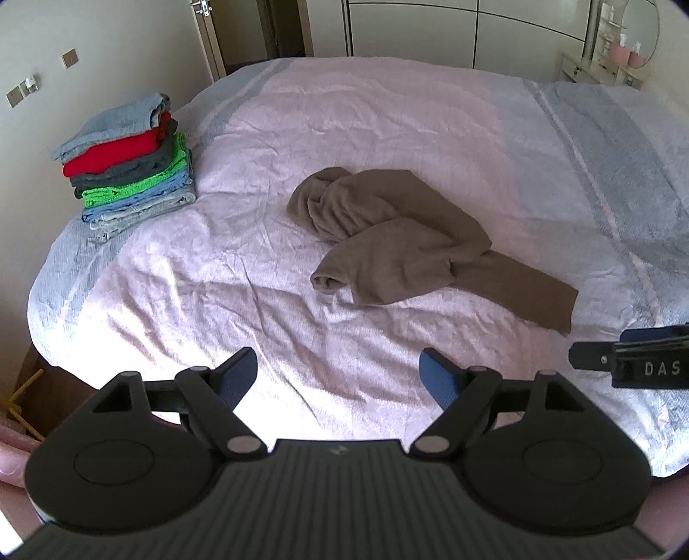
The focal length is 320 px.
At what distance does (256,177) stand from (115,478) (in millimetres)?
745

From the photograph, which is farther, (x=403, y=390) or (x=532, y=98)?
(x=532, y=98)

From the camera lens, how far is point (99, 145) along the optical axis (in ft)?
1.68

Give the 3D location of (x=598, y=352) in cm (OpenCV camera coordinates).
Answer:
(14.7, 4.1, 13.7)

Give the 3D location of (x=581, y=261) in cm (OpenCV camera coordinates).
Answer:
(45.7, -3.5, 48.7)

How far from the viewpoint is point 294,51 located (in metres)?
2.89

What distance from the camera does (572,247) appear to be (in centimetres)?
51.0

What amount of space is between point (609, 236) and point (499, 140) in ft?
1.28

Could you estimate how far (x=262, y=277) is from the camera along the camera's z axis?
0.53 metres

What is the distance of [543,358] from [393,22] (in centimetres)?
210.3

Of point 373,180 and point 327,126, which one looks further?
point 327,126

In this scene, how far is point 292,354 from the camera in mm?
429

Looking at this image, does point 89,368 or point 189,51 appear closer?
point 89,368

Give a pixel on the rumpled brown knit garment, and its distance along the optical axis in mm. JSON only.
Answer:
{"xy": [401, 241], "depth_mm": 477}

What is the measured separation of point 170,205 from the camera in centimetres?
66.6

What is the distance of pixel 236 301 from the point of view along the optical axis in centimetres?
49.4

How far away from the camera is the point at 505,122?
0.80m

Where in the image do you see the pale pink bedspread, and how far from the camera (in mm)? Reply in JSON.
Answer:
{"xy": [388, 121], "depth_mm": 814}

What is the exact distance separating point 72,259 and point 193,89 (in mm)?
1960
